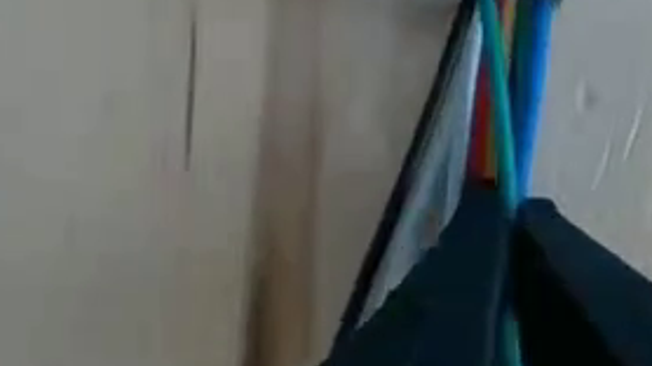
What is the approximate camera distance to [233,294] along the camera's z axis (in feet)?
0.337

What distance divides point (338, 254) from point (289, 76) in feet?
0.079

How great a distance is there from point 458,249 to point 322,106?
27mm

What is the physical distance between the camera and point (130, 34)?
10.1 centimetres

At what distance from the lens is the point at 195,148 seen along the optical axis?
0.333 feet

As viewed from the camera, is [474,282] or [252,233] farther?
[252,233]

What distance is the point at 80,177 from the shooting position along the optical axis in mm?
103

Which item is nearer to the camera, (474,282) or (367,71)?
(474,282)

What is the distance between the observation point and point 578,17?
0.316 ft

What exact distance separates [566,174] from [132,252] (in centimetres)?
5.7

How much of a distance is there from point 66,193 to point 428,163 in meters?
0.046

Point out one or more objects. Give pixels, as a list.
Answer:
- loose wires (505, 181)

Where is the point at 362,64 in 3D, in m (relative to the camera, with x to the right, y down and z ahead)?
(0.005, -0.016, 0.099)

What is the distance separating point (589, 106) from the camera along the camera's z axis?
0.319ft

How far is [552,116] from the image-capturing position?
98 millimetres

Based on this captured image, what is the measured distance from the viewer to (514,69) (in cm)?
9.7

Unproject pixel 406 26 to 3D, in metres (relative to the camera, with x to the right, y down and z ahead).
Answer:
(0.011, -0.021, 0.098)
